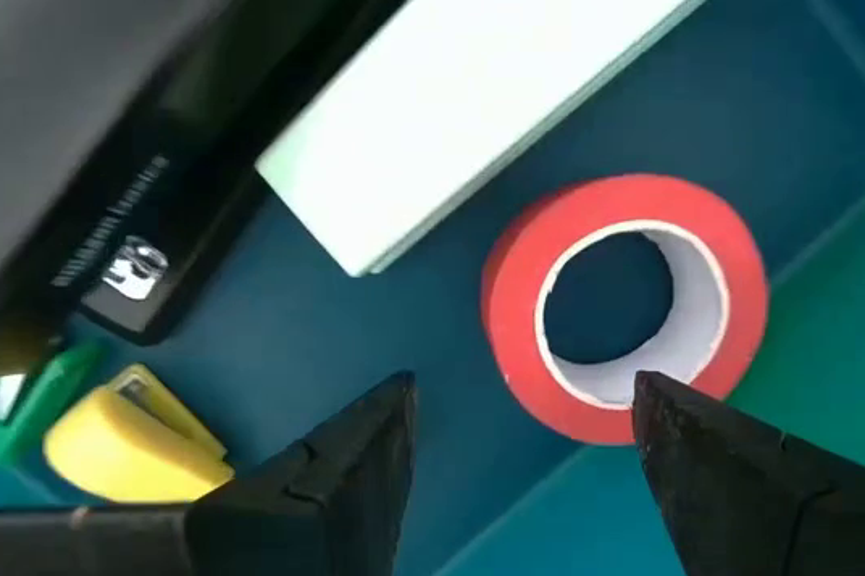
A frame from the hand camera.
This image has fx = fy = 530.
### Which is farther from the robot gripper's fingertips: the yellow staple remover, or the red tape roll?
yellow staple remover

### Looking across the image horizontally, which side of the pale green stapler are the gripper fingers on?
right

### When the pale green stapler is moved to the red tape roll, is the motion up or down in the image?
down

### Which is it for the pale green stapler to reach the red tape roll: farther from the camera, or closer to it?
farther

